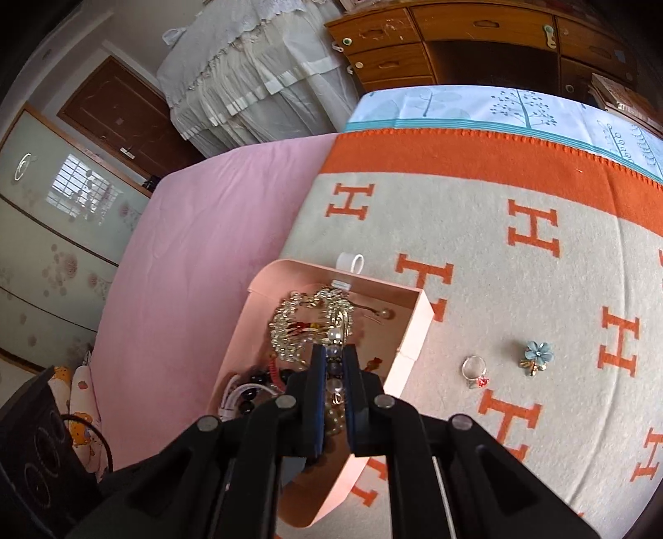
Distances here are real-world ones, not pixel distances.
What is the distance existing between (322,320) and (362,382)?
0.358 feet

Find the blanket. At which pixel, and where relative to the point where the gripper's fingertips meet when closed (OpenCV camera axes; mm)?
(518,290), offset (127, -33, 12)

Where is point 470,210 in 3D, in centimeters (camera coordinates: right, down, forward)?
(11.2, -6.2, 17.8)

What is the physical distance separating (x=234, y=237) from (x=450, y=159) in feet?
1.608

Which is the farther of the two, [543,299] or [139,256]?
[139,256]

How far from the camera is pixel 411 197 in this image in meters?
0.209

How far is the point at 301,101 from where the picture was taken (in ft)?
3.154

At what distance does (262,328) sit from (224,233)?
0.461 m

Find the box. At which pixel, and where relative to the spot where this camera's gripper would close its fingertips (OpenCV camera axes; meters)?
[414, 332], offset (0.045, -0.010, 0.007)

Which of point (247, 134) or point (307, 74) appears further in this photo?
point (247, 134)

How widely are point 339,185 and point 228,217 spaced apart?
44.6cm

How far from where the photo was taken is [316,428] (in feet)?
0.229

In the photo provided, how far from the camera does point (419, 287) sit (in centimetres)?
18.0

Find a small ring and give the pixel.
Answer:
(475, 371)

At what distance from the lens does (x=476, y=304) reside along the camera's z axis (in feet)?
0.506

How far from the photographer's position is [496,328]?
142 millimetres

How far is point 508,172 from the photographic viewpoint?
0.169m

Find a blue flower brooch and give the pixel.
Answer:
(537, 357)

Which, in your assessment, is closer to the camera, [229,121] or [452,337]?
[452,337]

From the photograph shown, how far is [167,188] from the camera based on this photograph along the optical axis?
3.723ft

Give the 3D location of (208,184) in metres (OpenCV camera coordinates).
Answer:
(-0.440, -0.358, 0.771)
